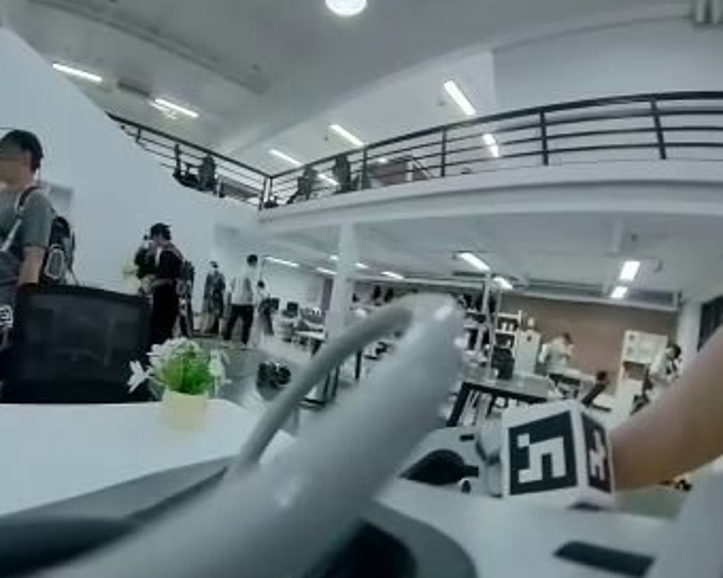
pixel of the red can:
Not in frame
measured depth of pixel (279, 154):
7.20 meters
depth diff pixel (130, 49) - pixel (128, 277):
1.26 meters
